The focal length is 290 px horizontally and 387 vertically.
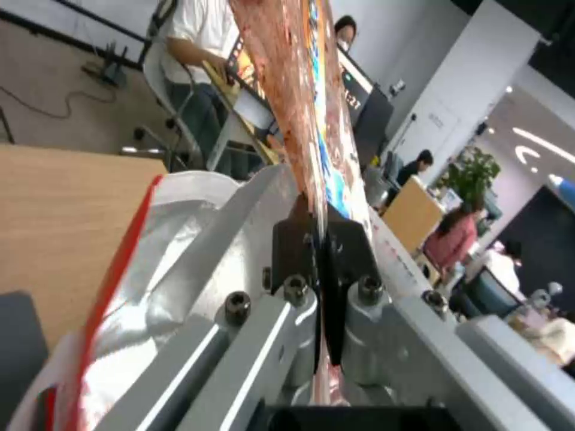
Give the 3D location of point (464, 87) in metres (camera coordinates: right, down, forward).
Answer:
(2.857, -1.573, 4.658)

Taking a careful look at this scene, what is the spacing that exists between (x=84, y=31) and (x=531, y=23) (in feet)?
18.476

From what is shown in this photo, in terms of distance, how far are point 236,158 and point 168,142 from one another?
1104 mm

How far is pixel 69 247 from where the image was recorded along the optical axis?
0.464 meters

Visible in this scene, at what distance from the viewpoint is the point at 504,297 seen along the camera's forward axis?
9.382 feet

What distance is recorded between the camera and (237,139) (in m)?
1.464

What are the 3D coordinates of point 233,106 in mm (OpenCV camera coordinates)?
(-254, -394, 1377)

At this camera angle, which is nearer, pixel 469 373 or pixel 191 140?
pixel 469 373

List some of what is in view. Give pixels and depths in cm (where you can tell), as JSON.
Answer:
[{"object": "takeout bag", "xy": [144, 252]}, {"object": "tray", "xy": [302, 89], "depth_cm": 12.8}]

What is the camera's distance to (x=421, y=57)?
5.104 metres

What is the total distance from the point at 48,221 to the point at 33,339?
169 millimetres

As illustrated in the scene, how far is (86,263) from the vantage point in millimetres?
468

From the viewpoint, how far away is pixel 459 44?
4.665 meters

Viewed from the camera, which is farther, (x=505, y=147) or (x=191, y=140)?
(x=505, y=147)

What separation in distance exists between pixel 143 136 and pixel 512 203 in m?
5.872

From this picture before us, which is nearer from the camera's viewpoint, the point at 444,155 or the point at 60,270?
the point at 60,270

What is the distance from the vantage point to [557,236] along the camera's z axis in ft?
15.995

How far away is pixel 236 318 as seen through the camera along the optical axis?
0.301 feet
